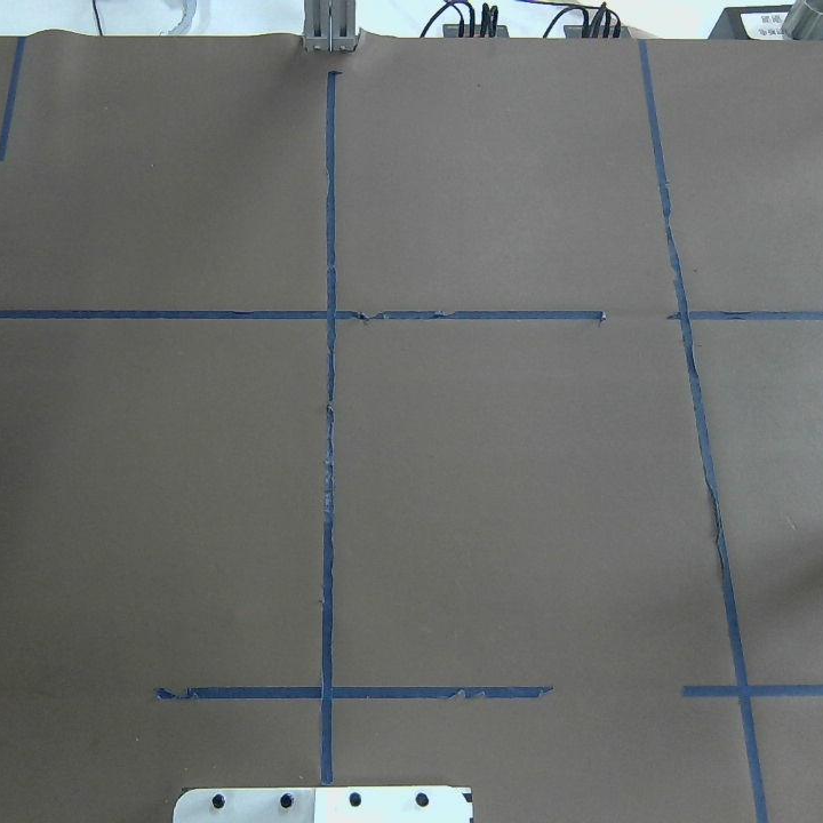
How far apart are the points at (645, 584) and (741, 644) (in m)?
0.104
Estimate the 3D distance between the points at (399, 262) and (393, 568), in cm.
35.5
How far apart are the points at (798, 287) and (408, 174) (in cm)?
47.2
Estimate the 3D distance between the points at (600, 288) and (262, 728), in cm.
59.9
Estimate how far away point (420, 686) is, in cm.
76.0
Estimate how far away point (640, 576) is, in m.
0.798
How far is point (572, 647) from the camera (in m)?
0.771
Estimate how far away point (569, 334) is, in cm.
89.2
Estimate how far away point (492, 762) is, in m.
0.736
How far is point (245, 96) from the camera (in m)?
1.005
